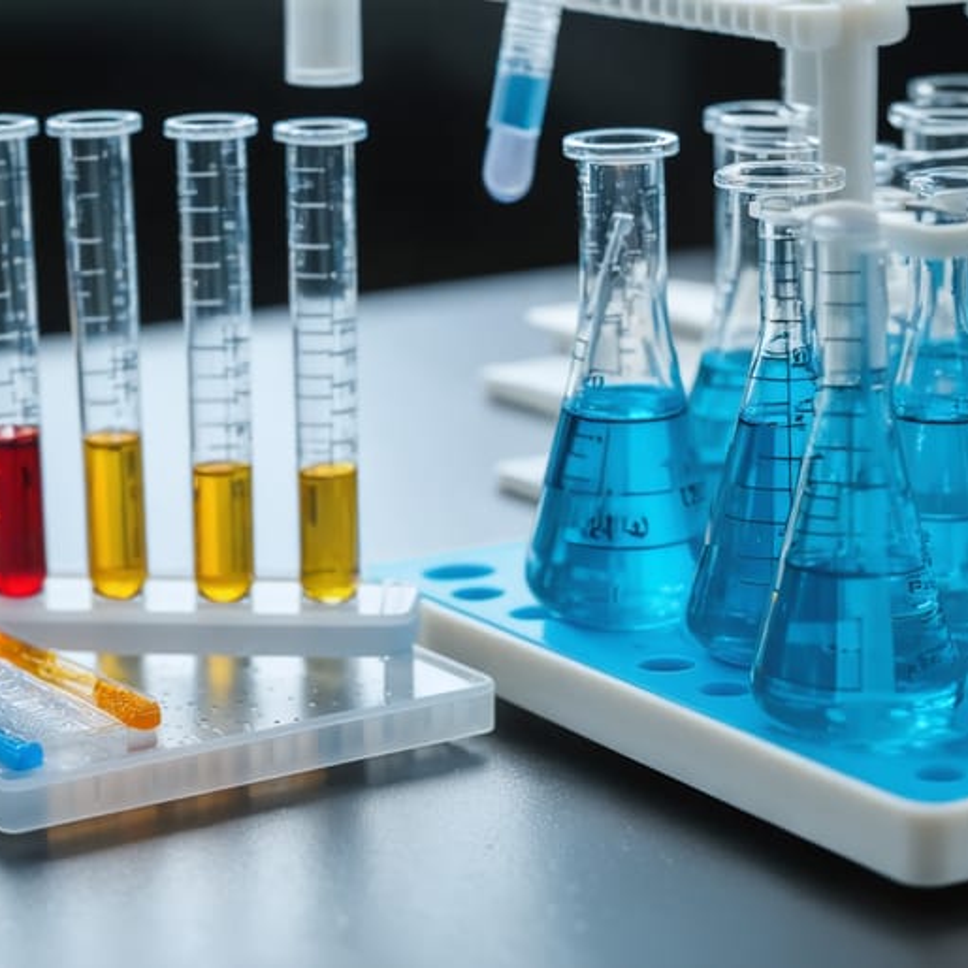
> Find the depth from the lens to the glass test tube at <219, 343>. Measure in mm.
about 1079 millimeters
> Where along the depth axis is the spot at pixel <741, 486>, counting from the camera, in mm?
about 1006 millimeters
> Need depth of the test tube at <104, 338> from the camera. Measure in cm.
about 109.6 centimeters
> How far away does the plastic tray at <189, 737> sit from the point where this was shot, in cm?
about 100.3 centimeters
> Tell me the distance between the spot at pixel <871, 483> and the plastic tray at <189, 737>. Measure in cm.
about 19.7 centimeters
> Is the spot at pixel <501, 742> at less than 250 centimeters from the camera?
yes
